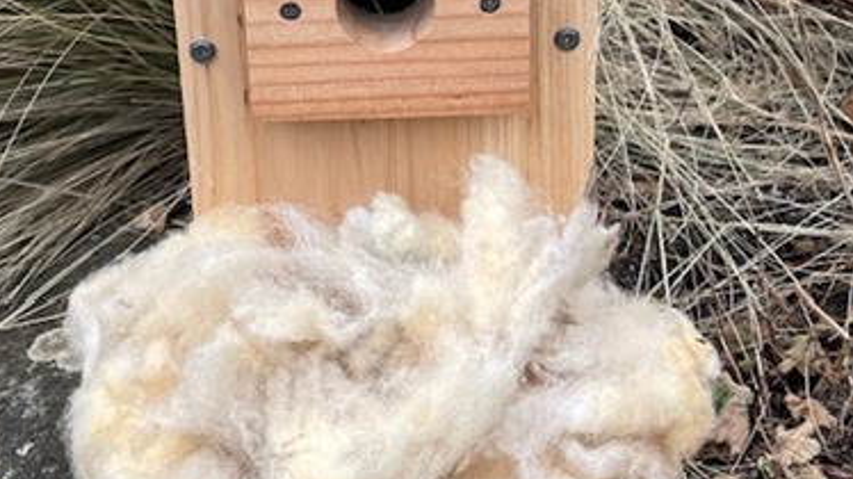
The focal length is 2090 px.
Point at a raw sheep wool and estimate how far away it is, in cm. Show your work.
Position in the image: (382, 423)
Edges: (71, 423), (710, 418)
Span in the image = sqrt((710 - 71)^2 + (423 - 418)^2) = 639 px
Actual span ≈ 22.4 cm
Distance = focal length * actual span / span in the image = 2090 * 22.4 / 639 = 73.3 cm
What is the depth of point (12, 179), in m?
0.993
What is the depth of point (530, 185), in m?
0.824
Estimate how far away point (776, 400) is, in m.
0.863
